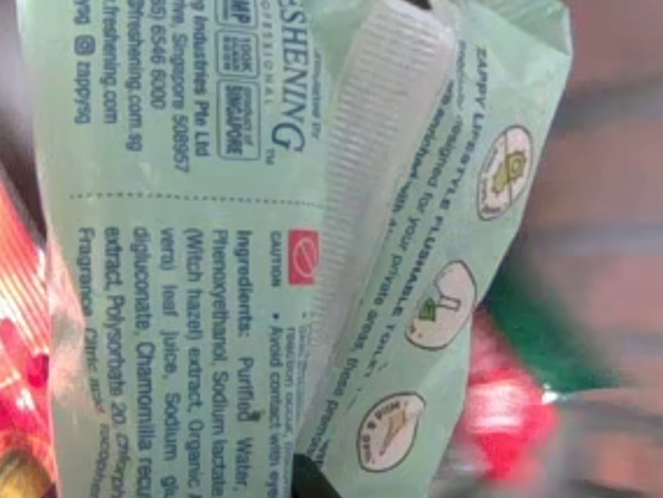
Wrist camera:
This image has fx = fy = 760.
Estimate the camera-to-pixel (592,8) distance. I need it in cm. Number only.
16.4
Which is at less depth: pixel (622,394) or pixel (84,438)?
pixel (84,438)
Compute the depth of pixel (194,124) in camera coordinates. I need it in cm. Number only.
7.3
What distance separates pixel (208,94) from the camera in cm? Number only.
7.4
